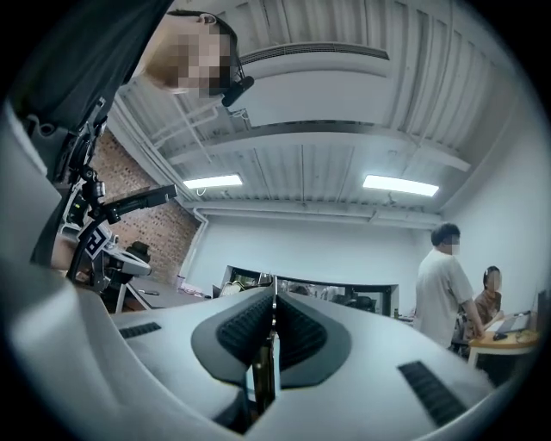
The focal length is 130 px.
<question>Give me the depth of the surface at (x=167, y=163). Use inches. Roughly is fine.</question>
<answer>88 inches</answer>
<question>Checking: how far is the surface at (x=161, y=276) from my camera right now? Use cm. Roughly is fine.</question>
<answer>261 centimetres</answer>
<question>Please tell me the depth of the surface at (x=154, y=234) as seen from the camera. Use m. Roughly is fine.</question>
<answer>2.51 metres</answer>
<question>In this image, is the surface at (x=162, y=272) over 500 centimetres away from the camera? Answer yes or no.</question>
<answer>no</answer>
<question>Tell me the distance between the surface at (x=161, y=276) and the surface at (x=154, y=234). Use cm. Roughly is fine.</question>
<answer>112 centimetres</answer>
